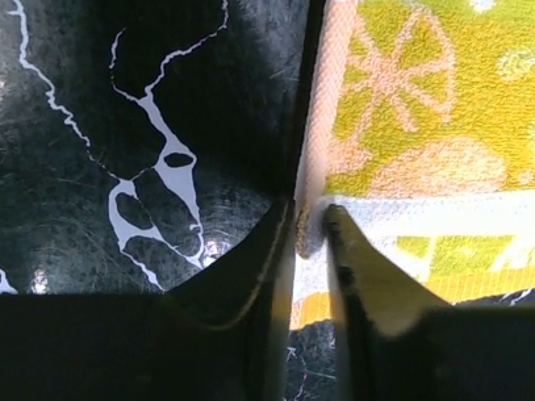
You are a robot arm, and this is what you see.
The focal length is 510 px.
Tell me how far into the scene the yellow towel at <513, 82> sits, measured from the camera.
Answer:
15.7 cm.
Does aligning the hand with the yellow towel at <513, 82> involve moving right?
Answer:
Yes.
